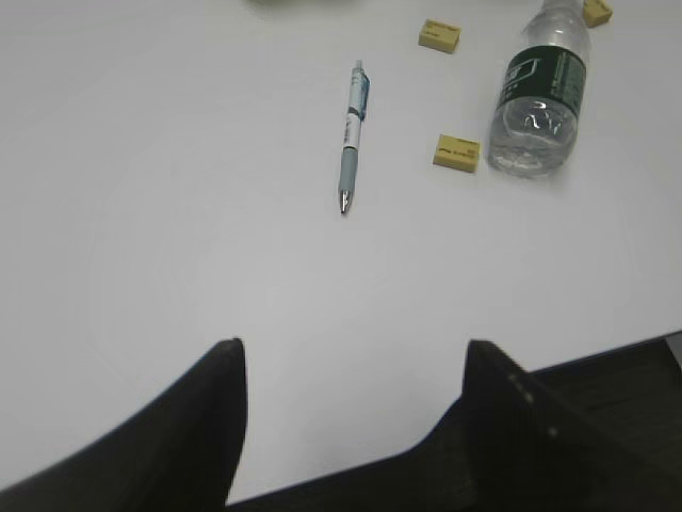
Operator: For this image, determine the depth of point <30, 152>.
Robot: approximately 407 mm
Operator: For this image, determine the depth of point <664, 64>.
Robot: approximately 459 mm
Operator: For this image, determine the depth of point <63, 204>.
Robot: approximately 386 mm
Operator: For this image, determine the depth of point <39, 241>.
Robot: approximately 372 mm
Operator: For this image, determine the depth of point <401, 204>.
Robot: approximately 391 mm
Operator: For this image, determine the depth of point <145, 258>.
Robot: approximately 367 mm
